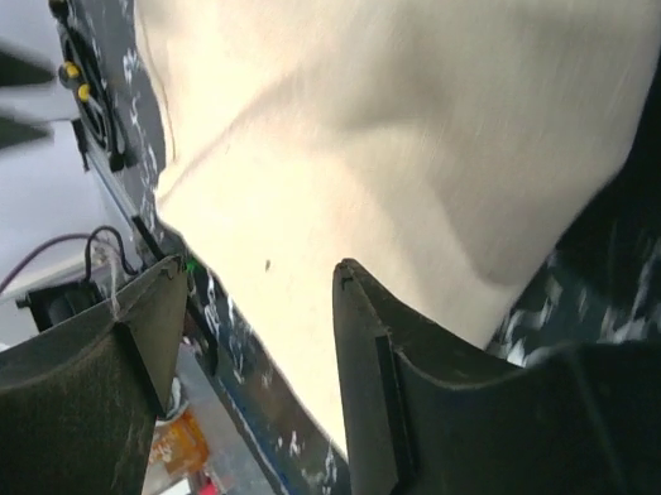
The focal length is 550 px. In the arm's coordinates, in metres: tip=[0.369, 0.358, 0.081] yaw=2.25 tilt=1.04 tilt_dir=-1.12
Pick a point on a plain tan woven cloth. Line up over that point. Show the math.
Plain tan woven cloth: pixel (400, 39)
Going straight down, the gripper lands at: (414, 198)
Error right in the image ≈ -0.013 m
Error up in the image ≈ 0.048 m
Image right, in the arm's axes = (cos(yaw), sin(yaw)) = (cos(2.25), sin(2.25)) = (-0.628, 0.778)
Image up, in the arm's axes = (-sin(yaw), cos(yaw)) = (-0.778, -0.628)
Move = error right × image right + error up × image up = -0.013 × (-0.628, 0.778) + 0.048 × (-0.778, -0.628) = (-0.029, -0.040) m
New position = tip + move = (0.369, 0.358) + (-0.029, -0.040) = (0.340, 0.318) m
Length of the move = √((-0.029)² + (-0.040)²) = 0.049 m
Lined up to begin with (within 0.02 m)? 0.049 ≥ 0.02, so no
